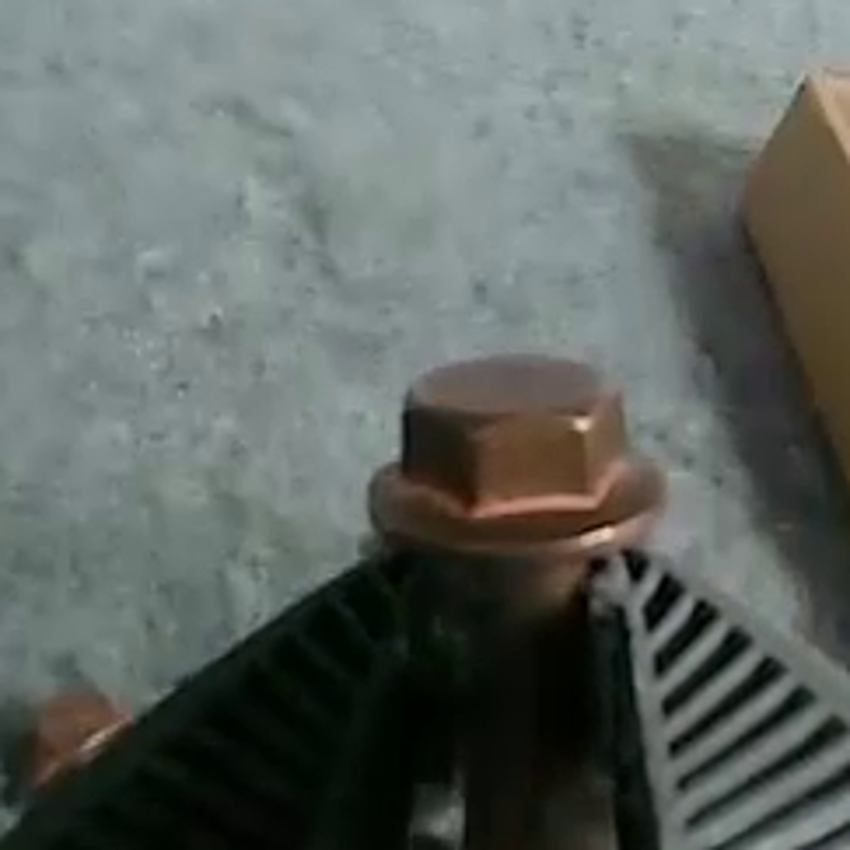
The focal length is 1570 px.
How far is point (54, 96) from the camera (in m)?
0.310
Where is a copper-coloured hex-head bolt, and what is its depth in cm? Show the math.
Location: (519, 470)
Edge pixels: (400, 456), (634, 456)
Span in the image = 634 - 400 = 234 px
Actual span ~ 1.8 cm
Depth = focal length * actual span / span in the image = 1570 * 1.8 / 234 = 12.1 cm
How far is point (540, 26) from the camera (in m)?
0.401
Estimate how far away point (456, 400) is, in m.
0.114
